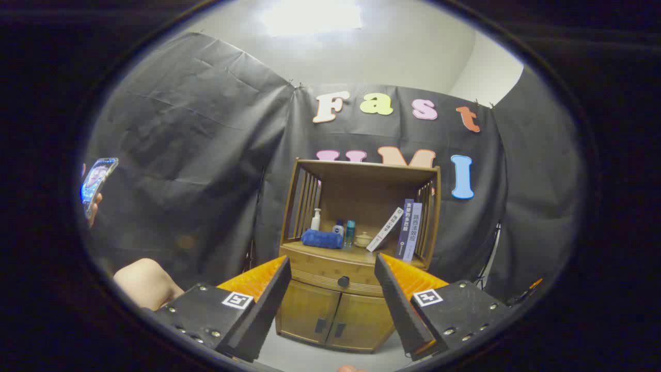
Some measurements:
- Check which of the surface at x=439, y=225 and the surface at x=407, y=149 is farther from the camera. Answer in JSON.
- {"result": "surface at x=407, y=149"}
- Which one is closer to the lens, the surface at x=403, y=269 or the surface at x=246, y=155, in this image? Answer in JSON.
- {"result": "surface at x=403, y=269"}
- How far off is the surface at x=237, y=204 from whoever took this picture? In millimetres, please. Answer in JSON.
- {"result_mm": 826}
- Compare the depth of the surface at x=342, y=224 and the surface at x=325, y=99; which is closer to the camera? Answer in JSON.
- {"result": "surface at x=342, y=224"}
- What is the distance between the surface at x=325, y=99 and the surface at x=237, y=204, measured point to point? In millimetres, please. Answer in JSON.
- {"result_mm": 1118}
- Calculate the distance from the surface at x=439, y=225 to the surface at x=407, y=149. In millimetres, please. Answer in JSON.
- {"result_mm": 556}
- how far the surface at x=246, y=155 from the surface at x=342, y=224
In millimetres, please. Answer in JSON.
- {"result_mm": 700}
